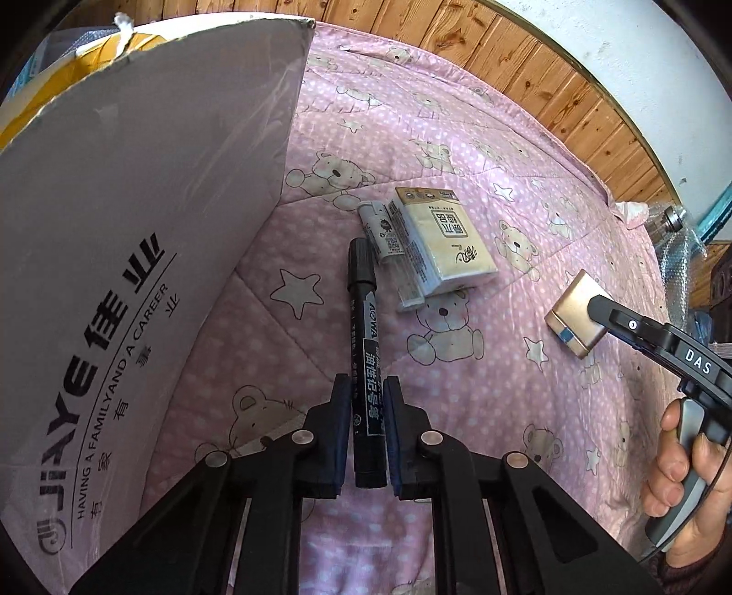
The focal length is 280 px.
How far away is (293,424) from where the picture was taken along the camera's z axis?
12.1 centimetres

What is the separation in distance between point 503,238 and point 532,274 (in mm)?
43

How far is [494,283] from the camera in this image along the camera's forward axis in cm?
20.0

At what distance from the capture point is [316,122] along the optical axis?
221 mm

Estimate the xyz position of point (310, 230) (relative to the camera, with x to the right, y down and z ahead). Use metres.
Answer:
(-0.034, -0.050, 0.169)

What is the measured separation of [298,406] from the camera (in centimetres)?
12.5

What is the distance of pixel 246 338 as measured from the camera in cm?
13.1

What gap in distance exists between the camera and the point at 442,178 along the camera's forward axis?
0.778 ft

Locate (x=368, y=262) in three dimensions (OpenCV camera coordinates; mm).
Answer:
(2, -27, 159)

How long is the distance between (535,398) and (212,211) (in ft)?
0.721

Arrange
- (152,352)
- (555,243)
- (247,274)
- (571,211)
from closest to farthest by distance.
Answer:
(152,352) < (247,274) < (555,243) < (571,211)

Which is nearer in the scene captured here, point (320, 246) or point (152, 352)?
point (152, 352)

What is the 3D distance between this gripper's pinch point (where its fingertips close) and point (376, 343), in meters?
0.020

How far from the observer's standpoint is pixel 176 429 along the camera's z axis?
101mm

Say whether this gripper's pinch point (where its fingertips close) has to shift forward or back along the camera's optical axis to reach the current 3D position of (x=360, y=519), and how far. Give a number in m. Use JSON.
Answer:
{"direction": "back", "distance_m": 0.022}

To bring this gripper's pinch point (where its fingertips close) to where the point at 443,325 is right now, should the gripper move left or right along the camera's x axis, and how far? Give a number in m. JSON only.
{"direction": "right", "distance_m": 0.048}

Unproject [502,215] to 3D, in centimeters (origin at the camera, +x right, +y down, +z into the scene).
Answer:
(13.7, -9.4, 24.6)

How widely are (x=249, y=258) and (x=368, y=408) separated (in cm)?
10.4

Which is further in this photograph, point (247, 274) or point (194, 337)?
point (247, 274)

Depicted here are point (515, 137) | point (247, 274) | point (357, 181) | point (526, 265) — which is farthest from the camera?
point (515, 137)

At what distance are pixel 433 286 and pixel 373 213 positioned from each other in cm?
6.3

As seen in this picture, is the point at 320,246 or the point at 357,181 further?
the point at 357,181

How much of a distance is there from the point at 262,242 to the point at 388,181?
116 mm

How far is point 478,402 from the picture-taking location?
6.09 inches

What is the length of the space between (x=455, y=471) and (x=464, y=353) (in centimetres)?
11.3

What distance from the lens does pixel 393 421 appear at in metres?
0.085

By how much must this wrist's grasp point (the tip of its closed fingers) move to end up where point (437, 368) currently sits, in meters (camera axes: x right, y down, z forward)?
(0.041, -0.001, 0.025)
